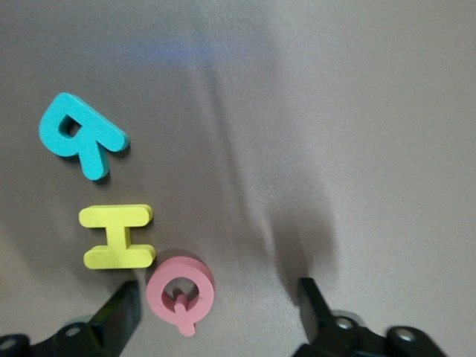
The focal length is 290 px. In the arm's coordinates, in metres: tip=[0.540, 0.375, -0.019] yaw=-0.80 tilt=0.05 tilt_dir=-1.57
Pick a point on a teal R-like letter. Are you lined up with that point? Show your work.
Teal R-like letter: at (97, 135)
Where the gripper would land: (220, 284)
Error right in the image ≈ -0.052 m
Error up in the image ≈ 0.084 m
Image right, in the arm's axes = (cos(yaw), sin(yaw)) = (cos(-0.80), sin(-0.80)) = (0.697, -0.717)
Image up, in the arm's axes = (-sin(yaw), cos(yaw)) = (0.717, 0.697)
Move = error right * image right + error up * image up = -0.052 * (0.697, -0.717) + 0.084 * (0.717, 0.697) = (0.024, 0.096) m
Target = tip + move = (0.540, 0.375) + (0.024, 0.096) = (0.564, 0.471) m
Distance to move = sqrt(0.024^2 + 0.096^2) = 0.099 m
Lined up (within 0.02 m)? 0.099 >= 0.02, so no
